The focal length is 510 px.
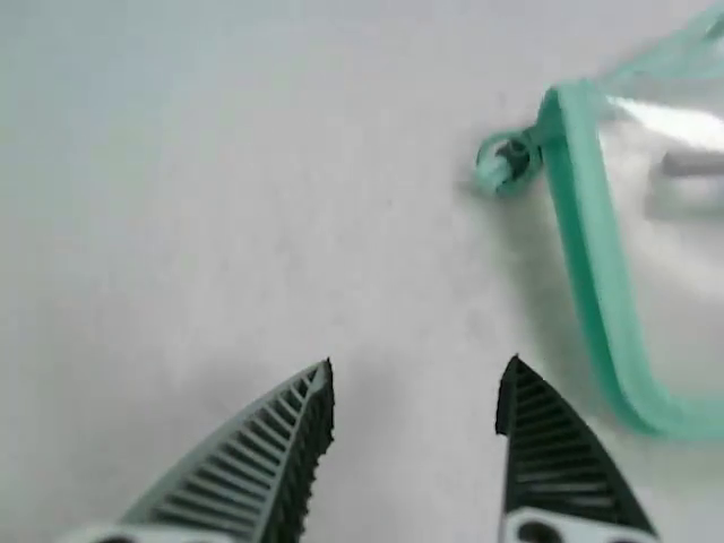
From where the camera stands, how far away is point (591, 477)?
0.279ft

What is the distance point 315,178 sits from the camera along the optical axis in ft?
0.750

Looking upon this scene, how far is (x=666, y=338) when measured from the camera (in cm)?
17.8

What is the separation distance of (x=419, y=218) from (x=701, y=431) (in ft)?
0.401

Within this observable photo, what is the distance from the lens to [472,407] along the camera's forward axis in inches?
7.03

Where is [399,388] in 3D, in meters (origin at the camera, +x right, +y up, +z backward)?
(0.014, -0.041, -0.185)

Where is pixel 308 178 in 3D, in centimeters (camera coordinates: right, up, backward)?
(-2.4, 4.3, -22.9)

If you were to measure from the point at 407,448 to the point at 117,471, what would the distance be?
10.5 centimetres

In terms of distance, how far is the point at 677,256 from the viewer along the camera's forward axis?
190mm

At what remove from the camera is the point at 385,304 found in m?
0.200

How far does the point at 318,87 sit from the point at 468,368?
151 millimetres

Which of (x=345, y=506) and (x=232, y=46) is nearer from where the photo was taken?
(x=345, y=506)

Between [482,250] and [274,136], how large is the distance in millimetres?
111

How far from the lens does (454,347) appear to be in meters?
0.189

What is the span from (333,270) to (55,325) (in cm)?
11.7

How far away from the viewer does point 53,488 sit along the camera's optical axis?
0.185 m

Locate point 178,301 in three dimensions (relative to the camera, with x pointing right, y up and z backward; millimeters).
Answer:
(-76, -11, -211)

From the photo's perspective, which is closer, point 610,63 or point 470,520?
point 470,520

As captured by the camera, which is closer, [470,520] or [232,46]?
[470,520]

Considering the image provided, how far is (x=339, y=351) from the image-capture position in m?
0.194

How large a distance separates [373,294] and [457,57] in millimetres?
124
